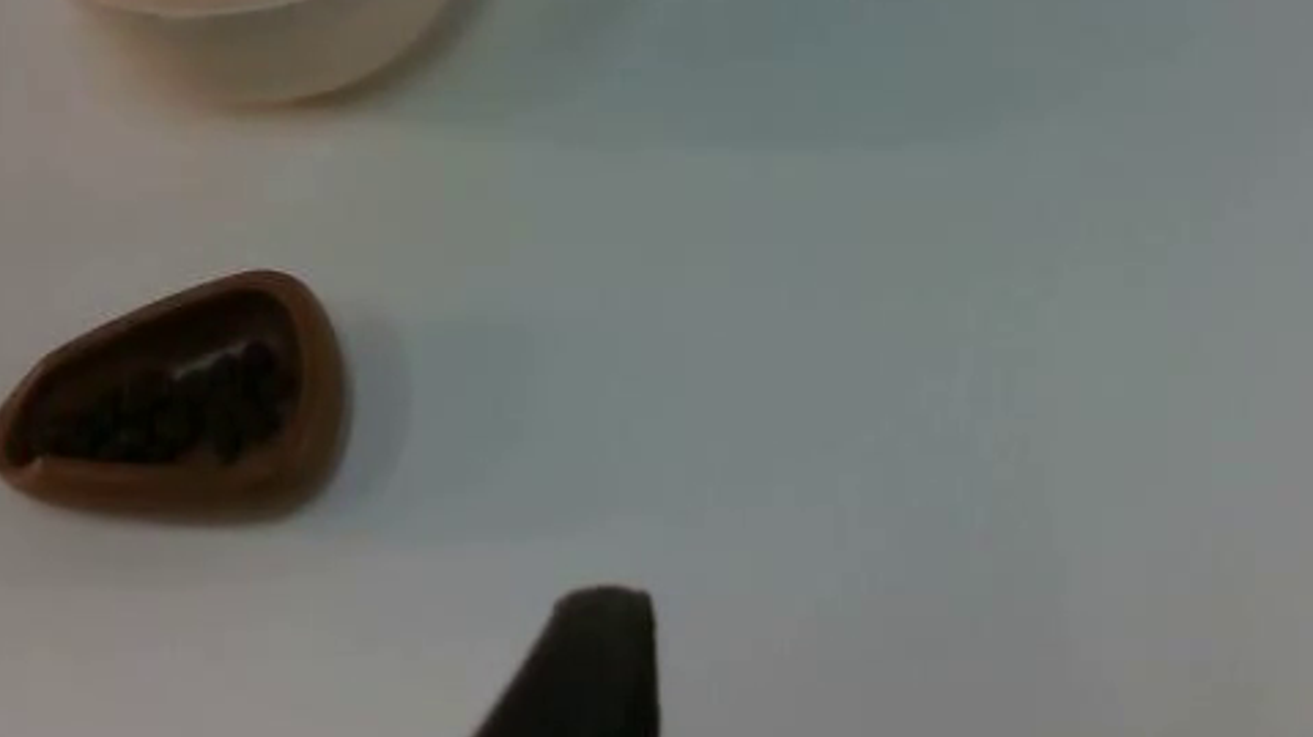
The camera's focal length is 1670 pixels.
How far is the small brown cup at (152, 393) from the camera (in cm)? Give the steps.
Physical size ~ 9.2 cm
Opposite edges: (12, 393), (344, 393)
Size in the image = 344 - 12 = 332 px
Depth = focal length * physical size / size in the image = 1670 * 9.2 / 332 = 46.3 cm
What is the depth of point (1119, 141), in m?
0.53
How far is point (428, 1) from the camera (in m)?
0.54
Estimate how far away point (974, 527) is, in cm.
44.4
